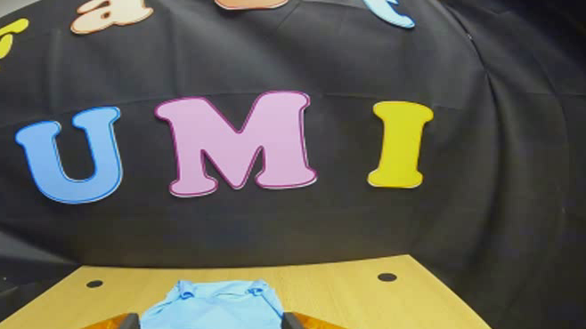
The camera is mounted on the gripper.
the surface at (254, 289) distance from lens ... 0.648 m.
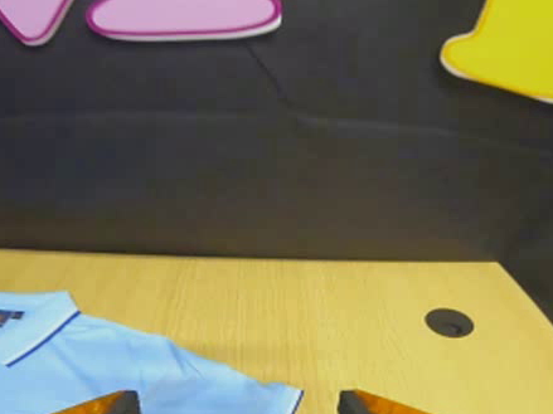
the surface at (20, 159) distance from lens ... 0.359 m.
